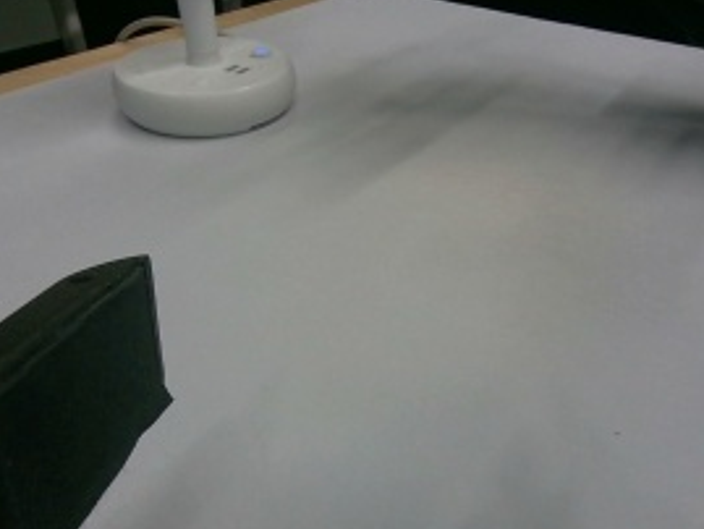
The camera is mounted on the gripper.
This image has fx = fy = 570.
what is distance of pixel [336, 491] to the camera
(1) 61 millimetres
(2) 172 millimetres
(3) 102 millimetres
(2) 172 millimetres

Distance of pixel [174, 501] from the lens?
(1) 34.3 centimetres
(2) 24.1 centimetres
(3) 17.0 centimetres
(3) 17.0 centimetres

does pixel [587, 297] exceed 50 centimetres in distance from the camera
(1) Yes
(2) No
(2) No

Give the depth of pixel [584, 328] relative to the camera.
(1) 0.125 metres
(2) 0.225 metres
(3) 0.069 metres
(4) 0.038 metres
(2) 0.225 metres

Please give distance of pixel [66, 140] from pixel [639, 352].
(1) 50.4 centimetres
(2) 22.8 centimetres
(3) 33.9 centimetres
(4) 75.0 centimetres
(3) 33.9 centimetres

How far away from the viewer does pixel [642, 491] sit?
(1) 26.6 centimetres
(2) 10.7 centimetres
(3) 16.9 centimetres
(3) 16.9 centimetres

